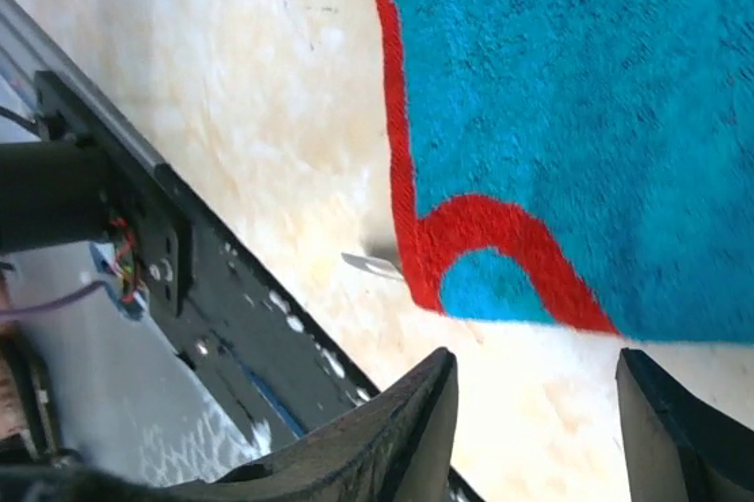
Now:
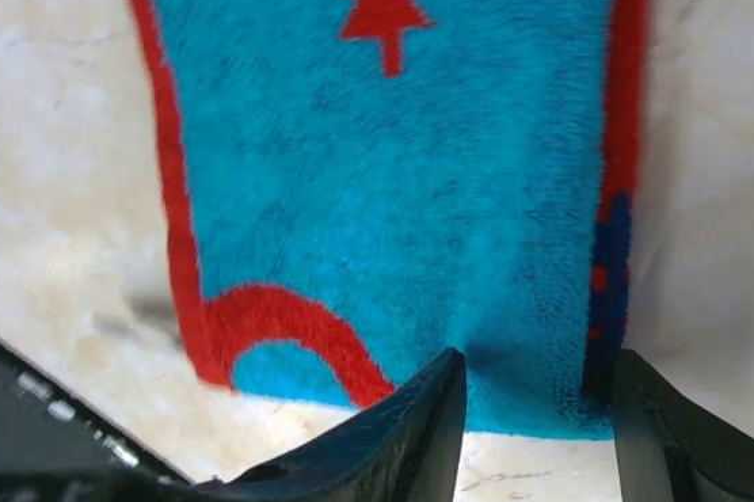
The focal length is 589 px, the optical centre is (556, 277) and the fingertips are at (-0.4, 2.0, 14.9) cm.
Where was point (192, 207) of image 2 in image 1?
[410, 132]
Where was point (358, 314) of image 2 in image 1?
[551, 210]
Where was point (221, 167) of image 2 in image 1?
[432, 90]
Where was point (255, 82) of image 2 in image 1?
out of view
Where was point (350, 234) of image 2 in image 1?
[543, 127]
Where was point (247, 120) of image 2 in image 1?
[454, 38]
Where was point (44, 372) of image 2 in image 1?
[286, 289]
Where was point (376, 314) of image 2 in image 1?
[567, 206]
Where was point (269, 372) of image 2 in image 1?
[470, 284]
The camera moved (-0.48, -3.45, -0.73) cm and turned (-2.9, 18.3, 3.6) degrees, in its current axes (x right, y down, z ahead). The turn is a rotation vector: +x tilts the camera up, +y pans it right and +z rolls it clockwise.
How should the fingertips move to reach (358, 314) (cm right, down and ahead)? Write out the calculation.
In image 1: (551, 210)
Lens distortion: small
Corrected for the turn = (551, 210) rotated by (2.9, -18.3, -3.6) degrees = (349, 181)
Shift in y = 181 - 314 = -133 px
Pixels from centre = 181 - 277 = -96 px
Depth = (focal length * move down - pixels from centre * move ahead) / shift = (589 * (-3.45) - (-96) * (-0.73)) / (-133) = (-2032.05 - 70.08) / (-133) = -2102.13 / (-133) = 15.8 cm
Right of the camera = (x - centre x) * depth / focal length = (358 - 556) * 15.8 / 589 = -5.3 cm
Down from the camera = (y - centre y) * depth / focal length = (314 - 277) * 15.8 / 589 = 1.0 cm
Offset = (right, down, depth) - fingertips = (-5.3, 1.0, 15.8) - (-0.4, 2.0, 14.9) = (-4.9, -1.0, 0.9) cm
Is that point where the fingertips would close? maybe
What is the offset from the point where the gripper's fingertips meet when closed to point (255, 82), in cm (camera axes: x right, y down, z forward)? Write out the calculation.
In image 1: out of view, so can't triangulate
Depth by eye ≈ 14.0 cm
Right of the camera = (x - centre x) * depth / focal length = (255 - 556) * 14.0 / 589 = -7.2 cm
Down from the camera = (y - centre y) * depth / focal length = (82 - 277) * 14.0 / 589 = -4.6 cm
Offset = (right, down, depth) - fingertips = (-7.2, -4.6, 14.0) - (-0.4, 2.0, 14.9) = (-6.8, -6.6, -0.9) cm
Is that point where the fingertips would close? no
